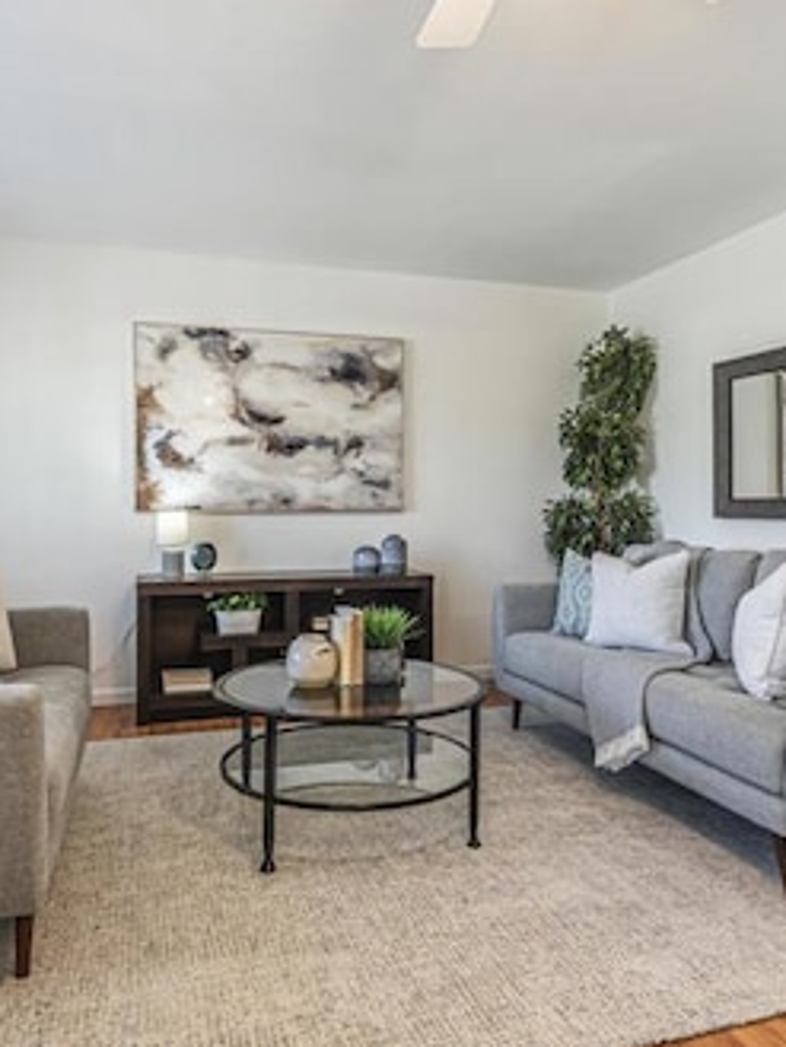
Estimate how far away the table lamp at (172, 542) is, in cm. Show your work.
Endpoints: (172, 509), (172, 576)
True size ≈ 34.2 cm
Size in the image = 576 - 509 = 67 px
Focal length ≈ 830 px
Depth = focal length * true size / size in the image = 830 * 34.2 / 67 = 423.7 cm
